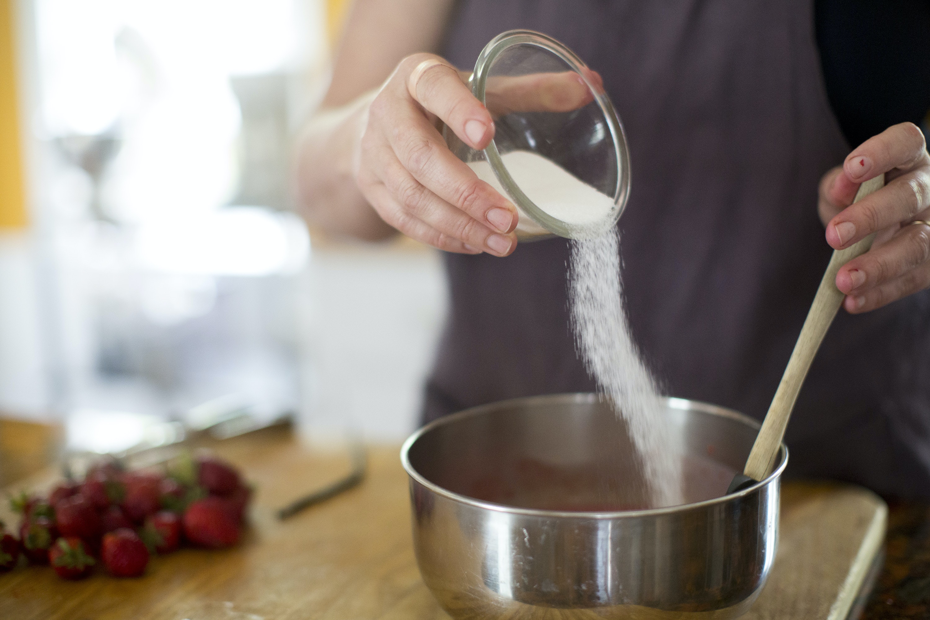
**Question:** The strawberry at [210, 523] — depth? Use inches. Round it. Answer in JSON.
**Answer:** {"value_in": 27}

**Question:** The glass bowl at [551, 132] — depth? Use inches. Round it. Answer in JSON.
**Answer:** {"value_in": 25}

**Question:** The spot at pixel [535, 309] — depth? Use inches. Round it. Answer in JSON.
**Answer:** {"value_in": 34}

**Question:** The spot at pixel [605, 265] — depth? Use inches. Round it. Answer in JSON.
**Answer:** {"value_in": 25}

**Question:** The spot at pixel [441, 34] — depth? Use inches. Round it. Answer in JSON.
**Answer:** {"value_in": 34}

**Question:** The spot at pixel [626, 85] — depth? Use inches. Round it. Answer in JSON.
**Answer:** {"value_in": 32}

